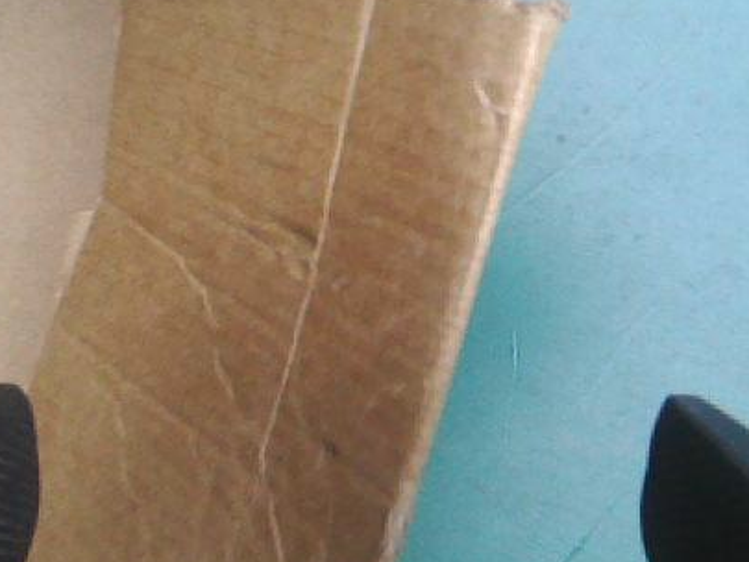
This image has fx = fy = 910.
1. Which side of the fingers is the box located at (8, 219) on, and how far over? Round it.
Around 9 cm left.
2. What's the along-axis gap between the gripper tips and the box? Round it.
12 cm more.
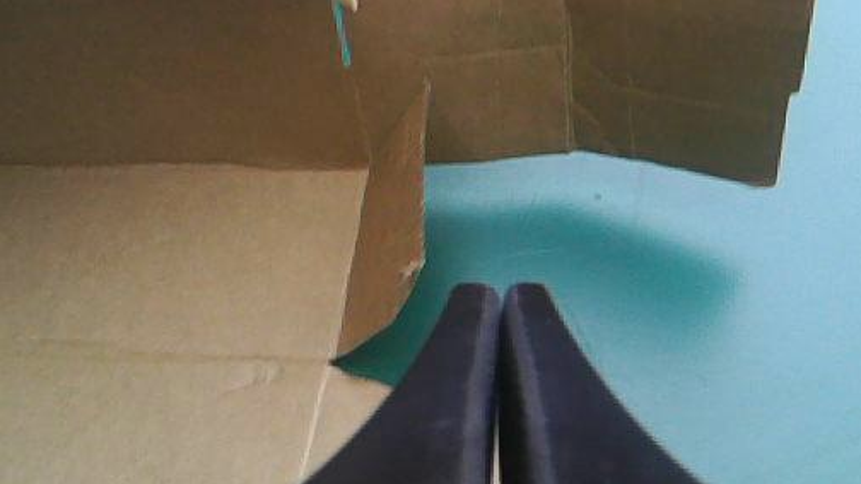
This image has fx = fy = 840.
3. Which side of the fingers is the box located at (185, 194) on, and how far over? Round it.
Around 15 cm left.
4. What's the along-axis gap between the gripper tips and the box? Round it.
28 cm more.
